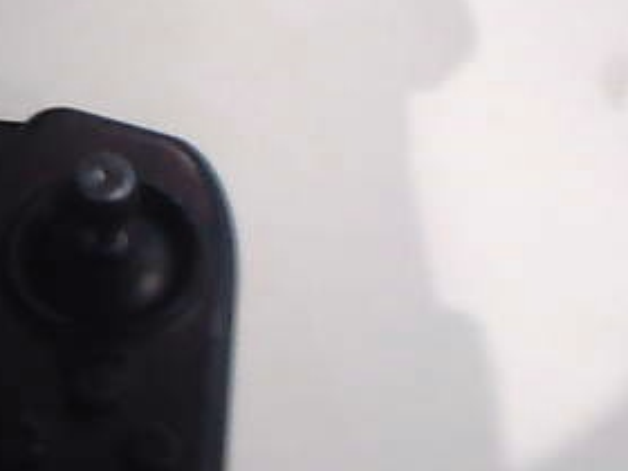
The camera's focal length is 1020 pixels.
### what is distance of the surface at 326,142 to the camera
~22.2 centimeters.

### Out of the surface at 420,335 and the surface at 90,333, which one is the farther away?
The surface at 420,335.

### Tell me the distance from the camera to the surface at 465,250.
~21.3 centimeters.

